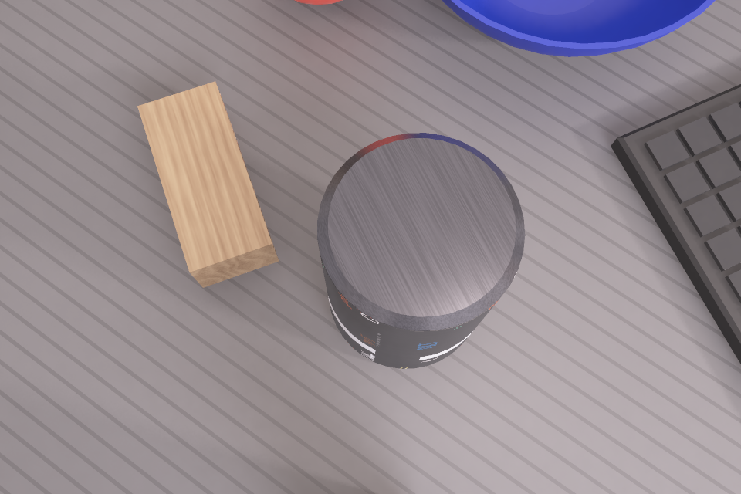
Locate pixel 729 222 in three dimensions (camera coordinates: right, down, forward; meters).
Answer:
(0.175, -0.012, 0.358)

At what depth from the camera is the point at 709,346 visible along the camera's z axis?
35.8 cm

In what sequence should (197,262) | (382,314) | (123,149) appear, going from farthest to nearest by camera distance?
(123,149) > (197,262) > (382,314)

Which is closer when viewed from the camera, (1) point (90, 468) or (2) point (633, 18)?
(1) point (90, 468)

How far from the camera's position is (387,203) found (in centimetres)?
26.0

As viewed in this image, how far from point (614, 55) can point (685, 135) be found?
0.063 m

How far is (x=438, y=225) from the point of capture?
0.846 ft

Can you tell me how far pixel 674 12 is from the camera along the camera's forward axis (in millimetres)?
374

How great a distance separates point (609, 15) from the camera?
40.3 cm

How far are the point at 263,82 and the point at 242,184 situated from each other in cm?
7.7

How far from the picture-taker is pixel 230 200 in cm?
34.4

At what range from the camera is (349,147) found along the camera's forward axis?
1.264 feet

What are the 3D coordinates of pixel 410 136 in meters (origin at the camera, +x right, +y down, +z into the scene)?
(0.015, -0.040, 0.269)

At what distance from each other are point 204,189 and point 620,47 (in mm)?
206

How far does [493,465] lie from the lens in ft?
1.117

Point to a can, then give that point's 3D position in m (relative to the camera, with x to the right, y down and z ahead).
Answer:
(417, 246), at (0.016, 0.000, 0.255)

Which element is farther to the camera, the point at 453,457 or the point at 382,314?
the point at 453,457

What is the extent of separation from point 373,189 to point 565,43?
142 millimetres
